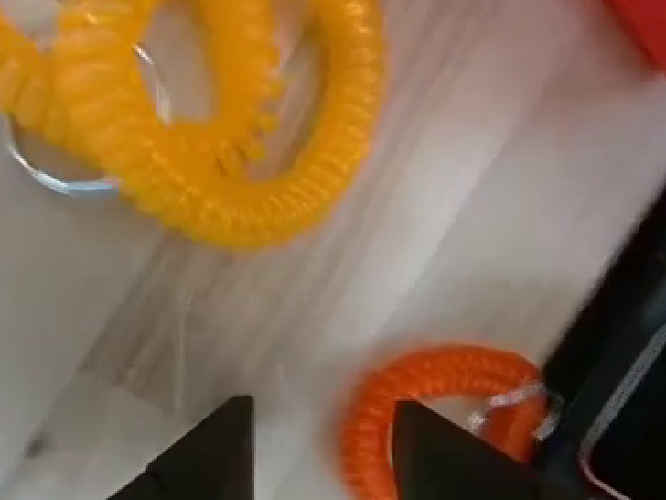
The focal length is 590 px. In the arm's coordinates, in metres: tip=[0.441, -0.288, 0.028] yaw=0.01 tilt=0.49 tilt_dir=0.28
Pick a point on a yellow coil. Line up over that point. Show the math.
Yellow coil: pixel (204, 94)
Spot straight below the gripper: (278, 396)
Offset right in the image ≈ -0.016 m
Offset up in the image ≈ 0.058 m
Image right, in the arm's axes = (cos(yaw), sin(yaw)) = (cos(0.01), sin(0.01)) = (1.000, 0.010)
Image up, in the arm's axes = (-sin(yaw), cos(yaw)) = (-0.010, 1.000)
Move = offset right × image right + offset up × image up = -0.016 × (1.000, 0.010) + 0.058 × (-0.010, 1.000) = (-0.017, 0.058) m
Target = tip + move = (0.441, -0.288) + (-0.017, 0.058) = (0.424, -0.230) m
Distance to move = √((-0.017)² + 0.058²) = 0.060 m
Lined up before moving (within 0.02 m)? 0.060 ≥ 0.02, so no
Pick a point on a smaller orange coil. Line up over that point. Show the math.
Smaller orange coil: pixel (374, 434)
Spot straight below the gripper: (278, 396)
Offset right in the image ≈ 0.017 m
Offset up in the image ≈ -0.007 m
Image right, in the arm's axes = (cos(yaw), sin(yaw)) = (cos(0.01), sin(0.01)) = (1.000, 0.010)
Image up, in the arm's axes = (-sin(yaw), cos(yaw)) = (-0.010, 1.000)
Move = offset right × image right + offset up × image up = 0.017 × (1.000, 0.010) + (-0.007) × (-0.010, 1.000) = (0.017, -0.007) m
Target = tip + move = (0.441, -0.288) + (0.017, -0.007) = (0.458, -0.295) m
Distance to move = √(0.017² + (-0.007)²) = 0.018 m
Lined up before moving (within 0.02 m)? 0.018 < 0.02, so yes
